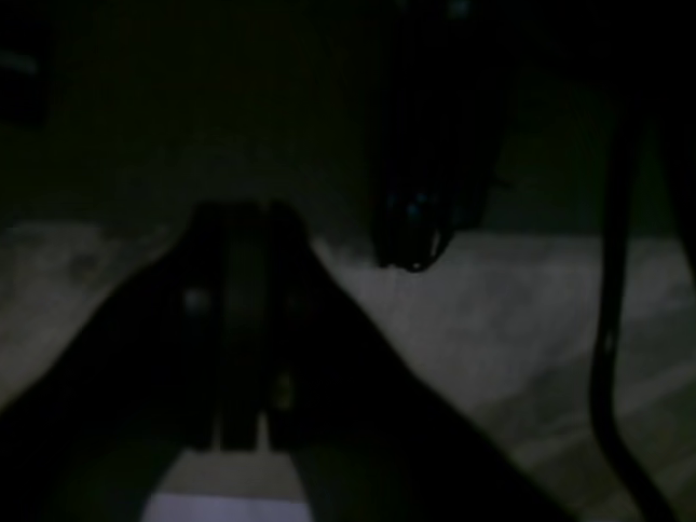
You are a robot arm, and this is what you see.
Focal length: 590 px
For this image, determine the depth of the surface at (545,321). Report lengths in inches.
34.2
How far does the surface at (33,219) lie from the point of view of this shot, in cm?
70.4
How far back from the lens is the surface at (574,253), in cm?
80.7
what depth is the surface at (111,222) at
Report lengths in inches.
28.4
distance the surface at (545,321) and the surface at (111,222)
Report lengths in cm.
60.2
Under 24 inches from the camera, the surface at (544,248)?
no
